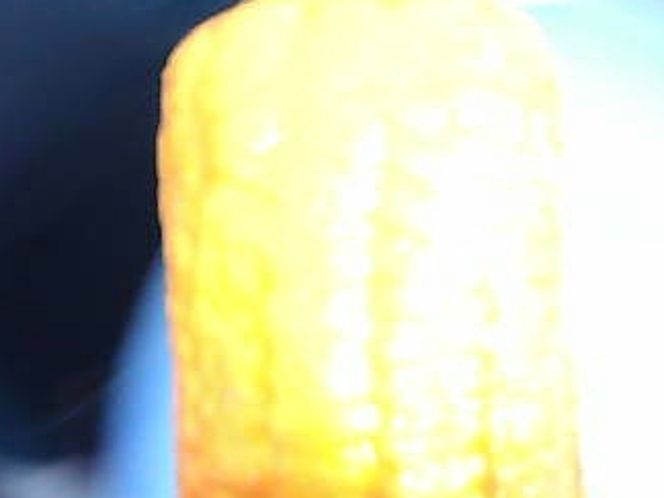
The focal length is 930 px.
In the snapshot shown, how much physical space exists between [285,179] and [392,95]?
0.012 metres

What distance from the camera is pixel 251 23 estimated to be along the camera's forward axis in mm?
89

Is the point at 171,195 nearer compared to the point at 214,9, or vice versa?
the point at 171,195

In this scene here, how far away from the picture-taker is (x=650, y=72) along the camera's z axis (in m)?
0.244

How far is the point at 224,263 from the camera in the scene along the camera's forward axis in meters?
0.085

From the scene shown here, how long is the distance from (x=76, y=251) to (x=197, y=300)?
20.2 cm

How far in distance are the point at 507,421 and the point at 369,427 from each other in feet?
0.043

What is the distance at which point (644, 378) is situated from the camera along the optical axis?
250 mm

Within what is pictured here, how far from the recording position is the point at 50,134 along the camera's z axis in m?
0.286

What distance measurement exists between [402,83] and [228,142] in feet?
0.054

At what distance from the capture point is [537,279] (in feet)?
0.285

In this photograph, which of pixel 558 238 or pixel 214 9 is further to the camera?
pixel 214 9

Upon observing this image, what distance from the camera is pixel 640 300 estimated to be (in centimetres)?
25.1

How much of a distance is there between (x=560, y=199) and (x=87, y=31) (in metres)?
0.236

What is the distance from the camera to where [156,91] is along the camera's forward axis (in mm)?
300

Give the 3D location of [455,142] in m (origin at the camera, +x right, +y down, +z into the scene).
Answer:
(0.011, -0.010, 0.083)

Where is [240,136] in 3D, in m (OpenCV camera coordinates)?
(-0.008, -0.010, 0.085)

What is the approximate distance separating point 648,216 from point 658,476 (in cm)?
7.2

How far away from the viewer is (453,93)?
0.084 m

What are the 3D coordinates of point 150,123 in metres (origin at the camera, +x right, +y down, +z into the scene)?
(-0.056, -0.039, 0.296)
